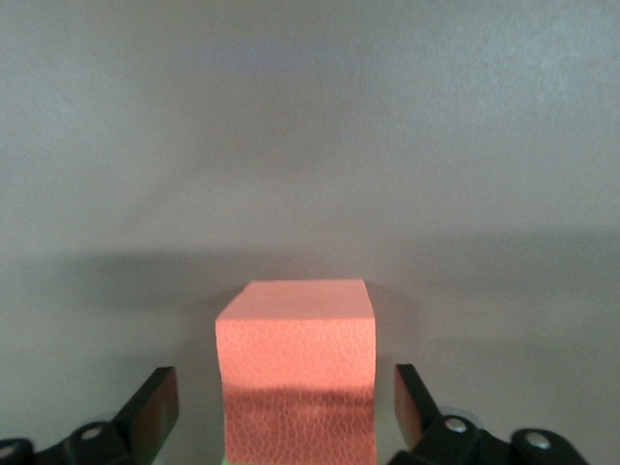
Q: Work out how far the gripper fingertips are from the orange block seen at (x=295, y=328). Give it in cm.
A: roughly 3.6 centimeters
